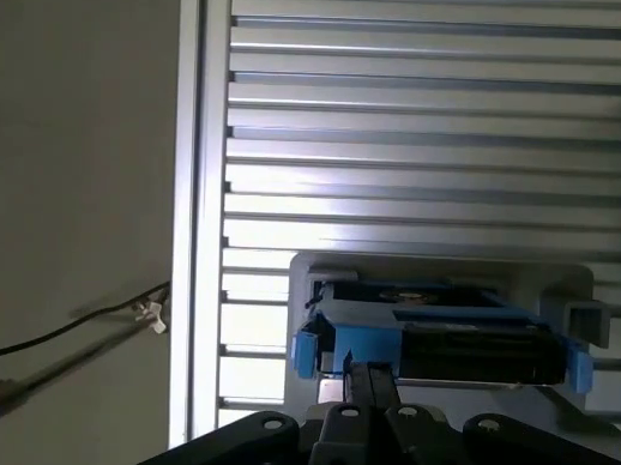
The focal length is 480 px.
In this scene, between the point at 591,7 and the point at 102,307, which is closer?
the point at 591,7

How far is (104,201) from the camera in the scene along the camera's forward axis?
45.73 inches

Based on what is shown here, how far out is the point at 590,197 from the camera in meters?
0.329

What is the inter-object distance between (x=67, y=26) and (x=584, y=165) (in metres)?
1.239

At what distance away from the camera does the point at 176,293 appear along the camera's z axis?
0.349m

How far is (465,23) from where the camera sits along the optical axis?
1.091ft

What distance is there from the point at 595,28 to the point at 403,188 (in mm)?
177

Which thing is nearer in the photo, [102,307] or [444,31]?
[444,31]

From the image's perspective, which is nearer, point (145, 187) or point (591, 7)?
point (591, 7)

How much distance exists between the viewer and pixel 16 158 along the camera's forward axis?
3.851 feet

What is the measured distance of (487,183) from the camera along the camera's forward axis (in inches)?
13.11

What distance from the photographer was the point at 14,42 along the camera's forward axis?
46.44 inches

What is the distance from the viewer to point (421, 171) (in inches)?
13.24

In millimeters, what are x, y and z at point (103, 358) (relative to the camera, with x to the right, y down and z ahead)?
(-502, 308, 1165)

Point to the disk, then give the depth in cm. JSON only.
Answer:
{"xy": [463, 351], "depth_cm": 18.7}

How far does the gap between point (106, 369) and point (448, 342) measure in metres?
1.161

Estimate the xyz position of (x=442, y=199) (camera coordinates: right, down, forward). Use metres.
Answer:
(0.095, -0.023, 0.335)

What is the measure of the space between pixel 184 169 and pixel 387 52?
0.553 ft
